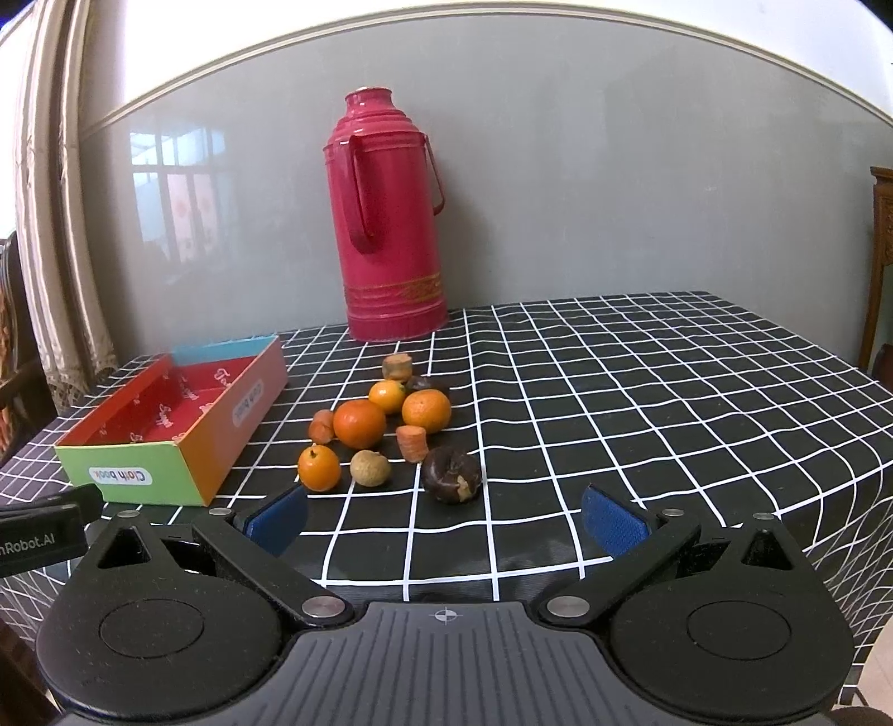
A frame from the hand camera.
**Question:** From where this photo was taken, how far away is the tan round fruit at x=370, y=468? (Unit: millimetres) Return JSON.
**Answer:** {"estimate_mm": 268}

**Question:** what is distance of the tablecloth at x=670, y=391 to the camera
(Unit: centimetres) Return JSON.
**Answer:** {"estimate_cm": 34.6}

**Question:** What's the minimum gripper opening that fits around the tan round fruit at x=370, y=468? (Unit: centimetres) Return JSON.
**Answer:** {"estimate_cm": 2.9}

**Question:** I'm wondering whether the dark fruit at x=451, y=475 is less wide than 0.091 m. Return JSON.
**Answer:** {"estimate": true}

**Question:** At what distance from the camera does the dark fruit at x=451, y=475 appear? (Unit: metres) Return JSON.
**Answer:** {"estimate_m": 0.249}

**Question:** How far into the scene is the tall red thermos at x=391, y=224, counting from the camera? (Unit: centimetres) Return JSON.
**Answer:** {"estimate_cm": 50.1}

